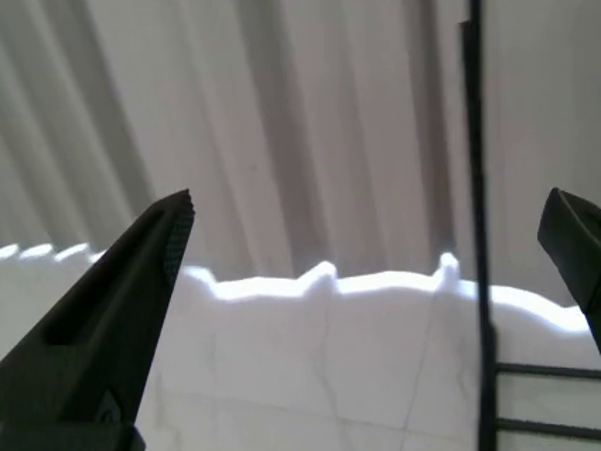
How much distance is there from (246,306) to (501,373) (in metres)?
0.691

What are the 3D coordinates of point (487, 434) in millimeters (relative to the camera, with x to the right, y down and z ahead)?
(342, 385, 824)

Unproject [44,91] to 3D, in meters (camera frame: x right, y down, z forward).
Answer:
(-0.799, -0.422, 1.467)

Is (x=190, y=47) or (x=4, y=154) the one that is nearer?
(x=190, y=47)

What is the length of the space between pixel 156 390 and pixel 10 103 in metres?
1.075

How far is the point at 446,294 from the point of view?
116.8 centimetres

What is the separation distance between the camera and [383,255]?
1.258m

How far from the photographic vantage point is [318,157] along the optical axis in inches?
45.31

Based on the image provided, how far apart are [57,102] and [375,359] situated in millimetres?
1241

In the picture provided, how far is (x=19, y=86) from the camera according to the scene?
1.489m

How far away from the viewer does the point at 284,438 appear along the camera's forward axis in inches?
37.35

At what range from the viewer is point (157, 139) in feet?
4.081

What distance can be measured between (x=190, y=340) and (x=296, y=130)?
630 mm

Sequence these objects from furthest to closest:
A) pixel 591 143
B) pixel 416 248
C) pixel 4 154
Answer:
pixel 4 154, pixel 416 248, pixel 591 143

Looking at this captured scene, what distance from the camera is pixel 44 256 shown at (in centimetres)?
182.2

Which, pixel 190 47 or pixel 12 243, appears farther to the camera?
pixel 12 243

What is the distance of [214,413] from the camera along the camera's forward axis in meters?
1.041

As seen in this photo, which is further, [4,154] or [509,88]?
[4,154]

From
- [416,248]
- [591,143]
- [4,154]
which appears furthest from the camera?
[4,154]

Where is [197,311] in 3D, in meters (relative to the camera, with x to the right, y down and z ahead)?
(-0.298, 0.249, 1.354)

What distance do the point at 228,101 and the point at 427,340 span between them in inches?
29.27

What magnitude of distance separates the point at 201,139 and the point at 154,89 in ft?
0.541

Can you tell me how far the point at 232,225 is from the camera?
1.329m
